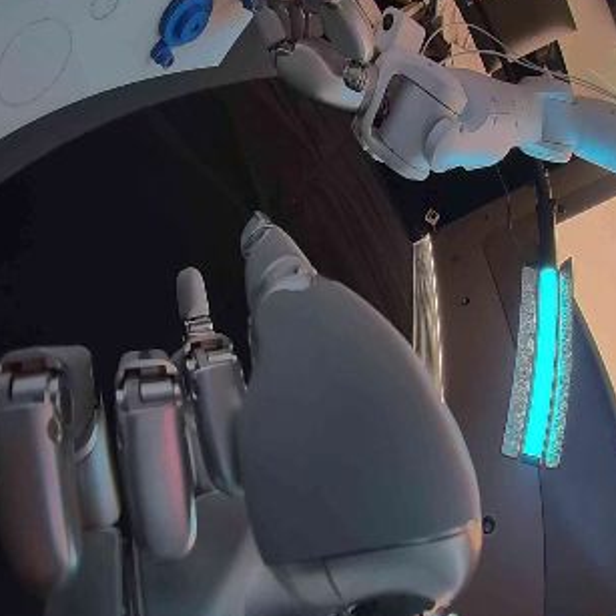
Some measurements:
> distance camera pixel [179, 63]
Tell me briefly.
From the lens, pixel [179, 63] is about 271 millimeters away.
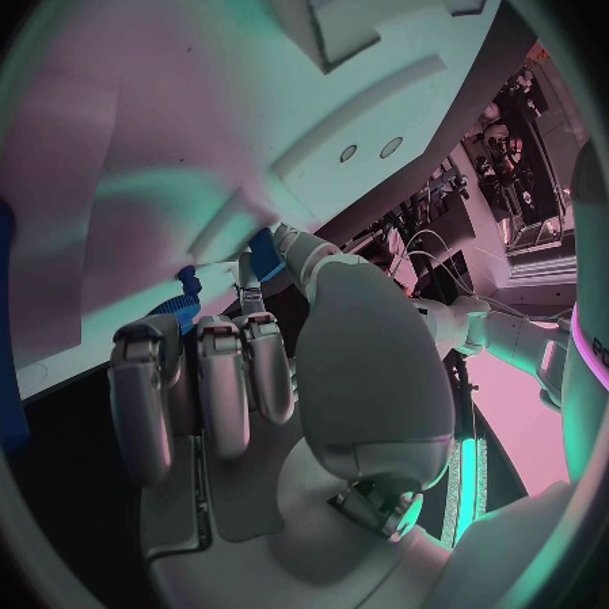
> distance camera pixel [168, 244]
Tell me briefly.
From the lens, pixel [168, 244] is about 78 millimeters away.
